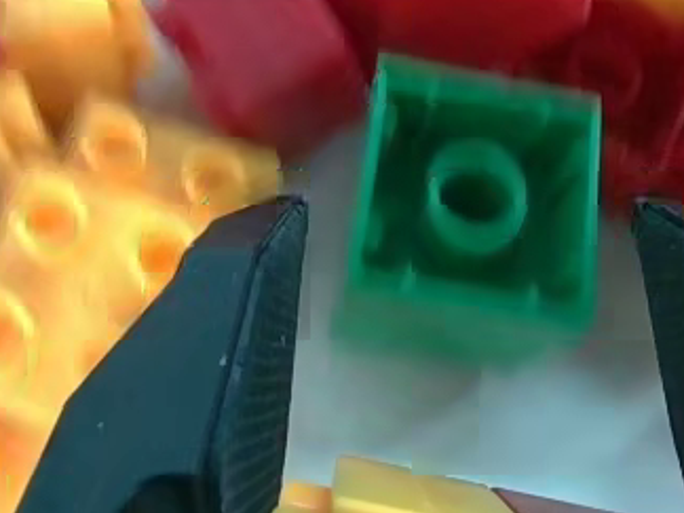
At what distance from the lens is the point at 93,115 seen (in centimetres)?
12.3

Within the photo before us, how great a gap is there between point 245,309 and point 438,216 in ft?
0.126

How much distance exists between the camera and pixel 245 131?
0.129m

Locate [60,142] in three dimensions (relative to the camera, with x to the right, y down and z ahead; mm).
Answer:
(-46, -19, 139)

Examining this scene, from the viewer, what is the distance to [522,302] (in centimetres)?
10.1

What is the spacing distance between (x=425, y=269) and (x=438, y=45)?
3.9 centimetres

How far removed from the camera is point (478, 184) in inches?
4.46

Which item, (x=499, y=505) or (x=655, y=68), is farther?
(x=655, y=68)

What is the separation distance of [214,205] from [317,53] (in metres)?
0.027

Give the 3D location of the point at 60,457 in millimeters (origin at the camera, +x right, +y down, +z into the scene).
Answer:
(-21, 15, 66)

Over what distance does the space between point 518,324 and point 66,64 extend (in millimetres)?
78

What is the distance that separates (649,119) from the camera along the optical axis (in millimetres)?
130

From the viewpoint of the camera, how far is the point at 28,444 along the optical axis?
111mm

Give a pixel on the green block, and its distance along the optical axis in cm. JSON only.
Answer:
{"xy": [471, 205], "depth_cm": 11.6}

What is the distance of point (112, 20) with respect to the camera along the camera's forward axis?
0.126m

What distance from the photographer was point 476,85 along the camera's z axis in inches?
4.29
